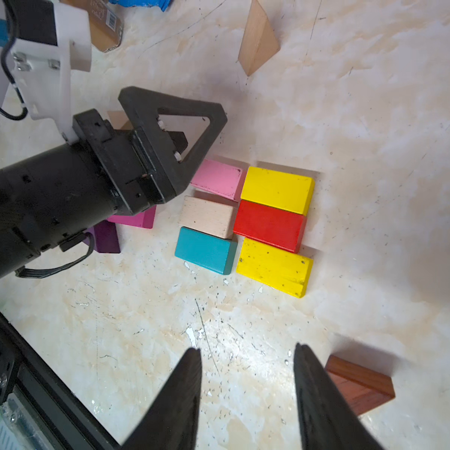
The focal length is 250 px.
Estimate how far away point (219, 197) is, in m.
0.265
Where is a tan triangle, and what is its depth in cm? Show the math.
Position in the image: (257, 39)
Endpoints: (243, 35), (279, 44)
Size in the image = √((279 - 243)² + (44 - 35)²) = 37 px
True size ≈ 3.7 cm
Distance = focal length × true size / size in the image = 250 × 3.7 / 37 = 25.0 cm
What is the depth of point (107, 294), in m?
0.314
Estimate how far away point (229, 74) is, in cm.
28.4
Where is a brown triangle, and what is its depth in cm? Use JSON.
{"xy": [360, 383], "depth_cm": 16.4}
